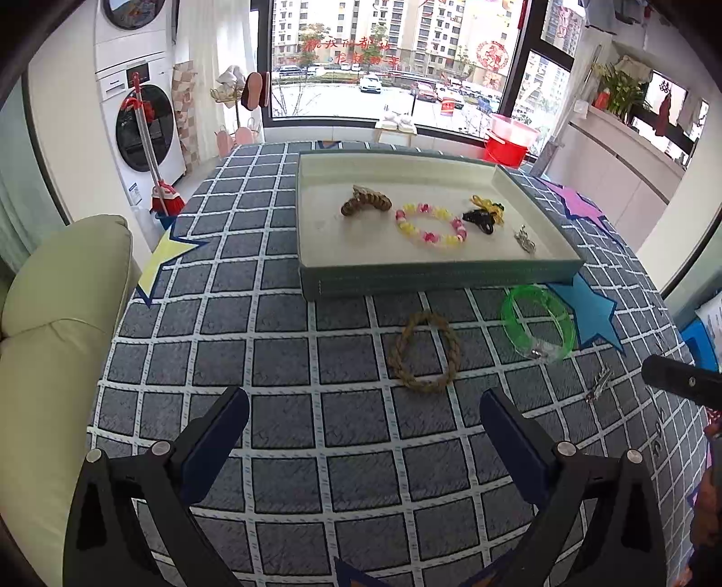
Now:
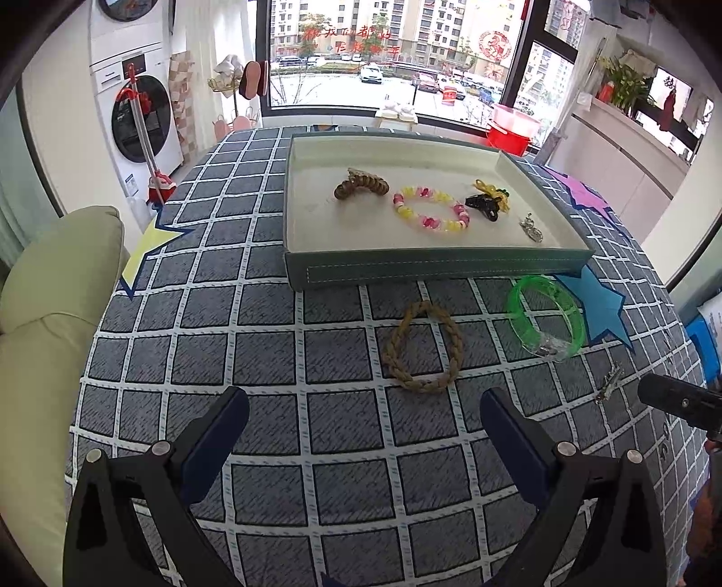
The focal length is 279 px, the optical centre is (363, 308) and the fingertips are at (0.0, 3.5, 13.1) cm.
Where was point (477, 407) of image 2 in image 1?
[476, 405]
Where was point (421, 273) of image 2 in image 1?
[422, 284]
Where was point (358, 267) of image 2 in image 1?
[365, 279]
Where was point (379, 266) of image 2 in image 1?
[384, 279]
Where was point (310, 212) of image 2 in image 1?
[318, 229]
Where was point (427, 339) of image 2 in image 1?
[428, 344]
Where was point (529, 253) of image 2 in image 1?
[522, 264]
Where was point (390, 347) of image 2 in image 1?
[395, 351]
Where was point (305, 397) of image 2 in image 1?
[319, 396]
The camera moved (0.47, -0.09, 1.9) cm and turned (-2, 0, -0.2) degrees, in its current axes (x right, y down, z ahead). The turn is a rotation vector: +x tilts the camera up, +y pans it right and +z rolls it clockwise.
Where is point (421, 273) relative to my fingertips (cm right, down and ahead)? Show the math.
Same point in image 1: (422, 284)
Lens distortion: small
Corrected for the turn = (422, 284) rotated by (2, 0, 0.2) degrees = (422, 274)
Shift in x = 422 - 421 = 1 px, too small to triangulate
Estimated depth ≈ 18.9 cm
Right of the camera = (x - centre x) * depth / focal length = (421 - 363) * 18.9 / 279 = 3.9 cm
Down from the camera = (y - centre y) * depth / focal length = (273 - 308) * 18.9 / 279 = -2.4 cm
Offset = (right, down, depth) - fingertips = (3.9, -2.4, 18.9) - (0.0, 3.5, 13.1) = (3.9, -5.9, 5.8) cm
Is that point where the fingertips would close? no
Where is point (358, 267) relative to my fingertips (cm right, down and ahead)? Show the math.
Same point in image 1: (365, 279)
Lens distortion: small
Corrected for the turn = (365, 279) rotated by (2, 0, 0.2) degrees = (365, 269)
Shift in x = 365 - 358 = 7 px, too small to triangulate
Estimated depth ≈ 17.1 cm
Right of the camera = (x - centre x) * depth / focal length = (358 - 363) * 17.1 / 279 = -0.3 cm
Down from the camera = (y - centre y) * depth / focal length = (267 - 308) * 17.1 / 279 = -2.5 cm
Offset = (right, down, depth) - fingertips = (-0.3, -2.5, 17.1) - (0.0, 3.5, 13.1) = (-0.3, -6.0, 4.0) cm
Is that point where the fingertips would close? no
